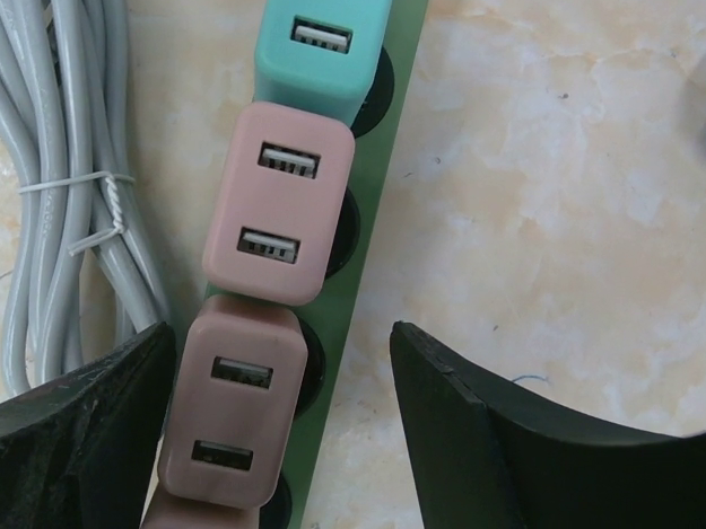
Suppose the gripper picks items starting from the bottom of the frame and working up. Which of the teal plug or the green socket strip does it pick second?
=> the teal plug
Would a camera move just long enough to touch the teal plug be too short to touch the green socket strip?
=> yes
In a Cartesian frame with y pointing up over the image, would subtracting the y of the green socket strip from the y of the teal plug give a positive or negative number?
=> positive
